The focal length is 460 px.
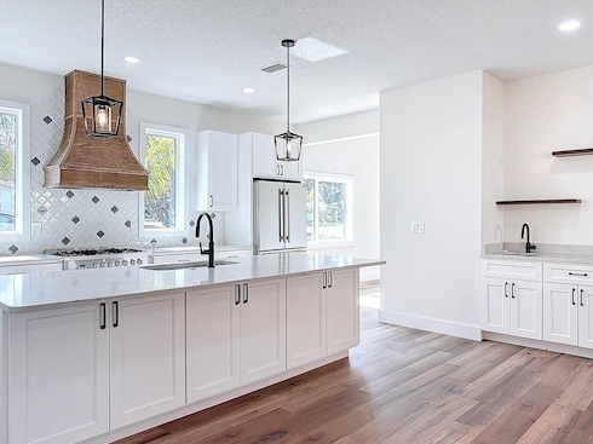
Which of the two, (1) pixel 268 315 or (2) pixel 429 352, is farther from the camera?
(2) pixel 429 352

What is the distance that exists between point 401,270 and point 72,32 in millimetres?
3822

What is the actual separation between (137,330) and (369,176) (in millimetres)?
7043

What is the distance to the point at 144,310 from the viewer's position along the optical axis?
8.74 feet

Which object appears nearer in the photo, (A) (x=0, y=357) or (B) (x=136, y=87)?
(A) (x=0, y=357)

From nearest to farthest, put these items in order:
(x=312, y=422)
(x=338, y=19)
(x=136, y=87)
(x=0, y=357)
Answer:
(x=0, y=357) < (x=312, y=422) < (x=338, y=19) < (x=136, y=87)

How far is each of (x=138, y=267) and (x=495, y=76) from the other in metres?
3.85

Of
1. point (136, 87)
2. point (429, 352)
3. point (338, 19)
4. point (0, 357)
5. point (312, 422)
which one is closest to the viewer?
point (0, 357)

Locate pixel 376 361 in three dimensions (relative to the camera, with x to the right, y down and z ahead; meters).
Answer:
(0.69, 1.18, 3.93)

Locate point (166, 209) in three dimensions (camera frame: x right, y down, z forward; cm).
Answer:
(-159, -15, 581)

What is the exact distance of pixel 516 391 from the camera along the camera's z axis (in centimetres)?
322

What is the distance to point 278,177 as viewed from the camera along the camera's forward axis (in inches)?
243

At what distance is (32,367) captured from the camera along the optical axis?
2283 millimetres

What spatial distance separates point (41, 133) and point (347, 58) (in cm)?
313

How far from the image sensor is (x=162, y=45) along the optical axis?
3.93 metres

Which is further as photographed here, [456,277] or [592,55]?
[456,277]

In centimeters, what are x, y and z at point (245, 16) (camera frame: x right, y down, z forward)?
(-36, -147, 331)

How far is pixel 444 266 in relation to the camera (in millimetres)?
4740

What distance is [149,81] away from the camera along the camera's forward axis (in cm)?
505

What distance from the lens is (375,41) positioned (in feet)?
12.2

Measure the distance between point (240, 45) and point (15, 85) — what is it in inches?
93.2

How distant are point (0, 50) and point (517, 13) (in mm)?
4238

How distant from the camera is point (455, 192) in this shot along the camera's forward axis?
4646 millimetres
